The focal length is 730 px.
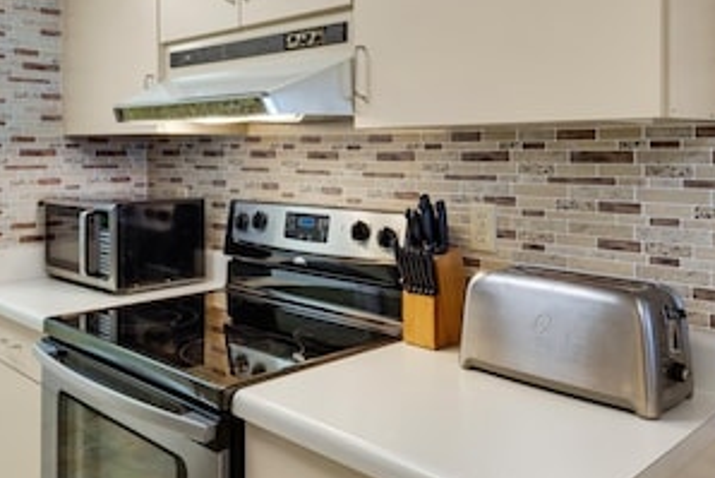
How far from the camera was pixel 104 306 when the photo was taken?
2022 mm

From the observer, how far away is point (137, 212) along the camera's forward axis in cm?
218

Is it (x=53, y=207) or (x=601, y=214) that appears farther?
(x=53, y=207)

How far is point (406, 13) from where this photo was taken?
1364 millimetres

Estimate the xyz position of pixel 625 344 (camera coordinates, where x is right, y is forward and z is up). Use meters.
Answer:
(0.43, 1.23, -0.16)

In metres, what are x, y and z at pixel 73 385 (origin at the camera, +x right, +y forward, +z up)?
(-0.67, 1.72, -0.33)

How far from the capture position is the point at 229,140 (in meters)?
2.37

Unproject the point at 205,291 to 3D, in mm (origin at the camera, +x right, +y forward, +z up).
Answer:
(-470, 2233, -153)

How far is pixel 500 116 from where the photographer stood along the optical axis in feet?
4.10

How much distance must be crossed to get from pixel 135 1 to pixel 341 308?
3.58 feet

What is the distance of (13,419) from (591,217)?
171cm

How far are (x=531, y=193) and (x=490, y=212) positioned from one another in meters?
0.11

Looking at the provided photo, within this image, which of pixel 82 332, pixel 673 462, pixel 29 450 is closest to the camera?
pixel 673 462

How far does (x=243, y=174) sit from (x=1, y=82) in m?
0.87

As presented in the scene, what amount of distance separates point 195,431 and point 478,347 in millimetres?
552

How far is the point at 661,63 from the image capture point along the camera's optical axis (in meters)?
1.07

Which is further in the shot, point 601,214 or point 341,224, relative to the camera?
point 341,224

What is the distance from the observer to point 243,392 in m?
1.34

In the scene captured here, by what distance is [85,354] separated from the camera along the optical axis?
1.72 metres

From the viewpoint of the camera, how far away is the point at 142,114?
1.89 m

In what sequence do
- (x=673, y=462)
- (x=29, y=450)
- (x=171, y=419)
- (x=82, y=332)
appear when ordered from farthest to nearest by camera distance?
(x=29, y=450) → (x=82, y=332) → (x=171, y=419) → (x=673, y=462)

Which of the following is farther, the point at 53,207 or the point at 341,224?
the point at 53,207

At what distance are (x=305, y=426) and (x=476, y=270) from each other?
668 mm
